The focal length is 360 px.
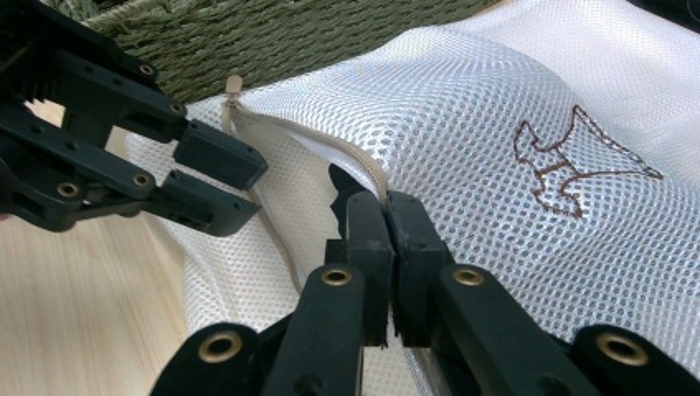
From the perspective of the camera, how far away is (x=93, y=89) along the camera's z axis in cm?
14.3

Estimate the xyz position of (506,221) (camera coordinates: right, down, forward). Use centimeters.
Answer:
(6.8, 1.0, 15.4)

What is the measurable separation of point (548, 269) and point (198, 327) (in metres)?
0.185

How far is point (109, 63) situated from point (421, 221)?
153mm

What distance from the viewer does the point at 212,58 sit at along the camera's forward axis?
0.245 metres

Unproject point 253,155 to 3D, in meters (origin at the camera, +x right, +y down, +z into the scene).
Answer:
(-0.047, -0.022, 0.179)

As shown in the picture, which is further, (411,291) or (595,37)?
(595,37)

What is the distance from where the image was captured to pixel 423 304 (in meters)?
0.080

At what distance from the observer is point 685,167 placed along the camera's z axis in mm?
250

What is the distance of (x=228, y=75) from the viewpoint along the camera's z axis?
26.0cm

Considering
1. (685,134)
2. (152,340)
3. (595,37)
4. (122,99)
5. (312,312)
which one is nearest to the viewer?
(312,312)

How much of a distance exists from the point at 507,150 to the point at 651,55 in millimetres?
249

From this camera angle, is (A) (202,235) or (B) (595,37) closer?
(A) (202,235)

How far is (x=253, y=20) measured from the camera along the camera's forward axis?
0.241 meters

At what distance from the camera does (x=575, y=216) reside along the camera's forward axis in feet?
0.531

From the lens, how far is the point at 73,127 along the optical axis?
153mm

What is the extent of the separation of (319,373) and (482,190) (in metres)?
0.129

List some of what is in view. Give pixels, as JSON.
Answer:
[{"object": "beige slider", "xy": [233, 84]}]
